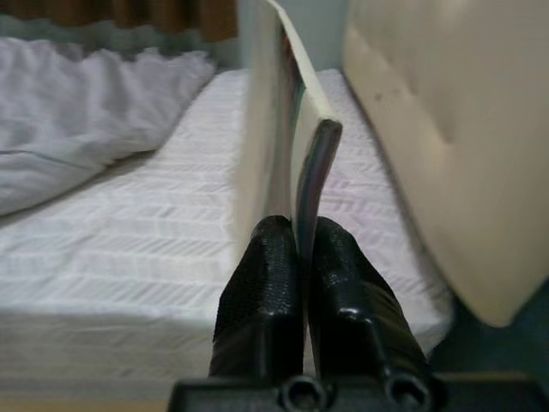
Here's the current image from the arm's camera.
- The point at column 472, row 154 and the point at column 217, row 72: which of them is farther from the lens?
- The point at column 217, row 72, by depth.
- Tell me if the point at column 191, row 382 is farther away than the point at column 84, row 60. Reply YES or NO.
- NO
- Check whether the distance from the camera to the point at column 401, row 287 is below 0.7 metres. Reply YES or NO.
- YES
- Give the 3D distance separating the point at column 472, row 154 and the point at column 217, row 72.
- 0.890 metres
